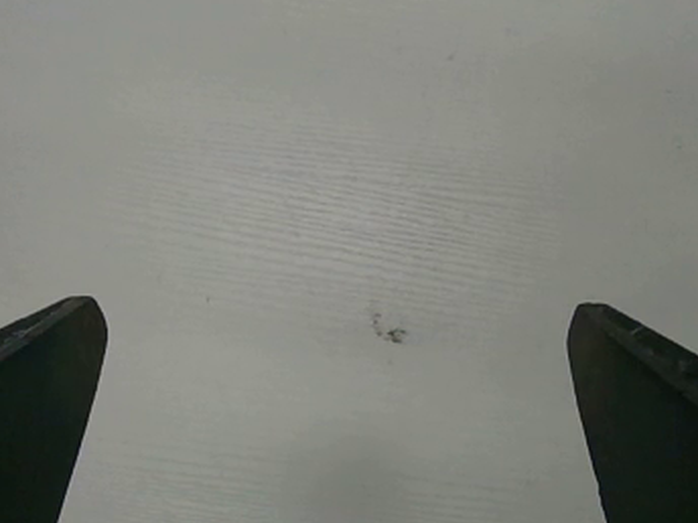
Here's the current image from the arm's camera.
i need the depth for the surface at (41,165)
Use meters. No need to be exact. 0.36m
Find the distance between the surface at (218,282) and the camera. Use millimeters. 355mm
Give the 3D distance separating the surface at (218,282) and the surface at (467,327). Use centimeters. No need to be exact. 11cm
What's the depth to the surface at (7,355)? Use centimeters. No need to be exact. 11cm
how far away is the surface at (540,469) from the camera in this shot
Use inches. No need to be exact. 13in
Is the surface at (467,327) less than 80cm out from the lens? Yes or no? yes
